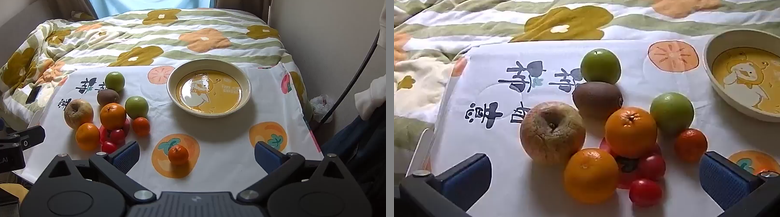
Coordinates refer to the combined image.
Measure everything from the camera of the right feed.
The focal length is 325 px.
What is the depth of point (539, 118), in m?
0.344
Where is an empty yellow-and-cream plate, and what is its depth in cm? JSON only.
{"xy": [763, 82], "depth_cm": 45.4}
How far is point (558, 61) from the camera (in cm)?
51.2
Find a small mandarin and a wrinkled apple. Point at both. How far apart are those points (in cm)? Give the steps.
Small mandarin: at (690, 145), depth ≈ 35.3 cm
Wrinkled apple: at (552, 138), depth ≈ 33.3 cm
Difference across the image ≈ 15.4 cm
Depth difference = 35.3 - 33.3 = 2.0 cm
Total distance = √(difference across the image² + depth difference²) = √(15.4² + 2.0²) = 15.5 cm
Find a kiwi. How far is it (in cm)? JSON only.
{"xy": [597, 98], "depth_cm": 40.8}
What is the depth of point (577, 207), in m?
0.331
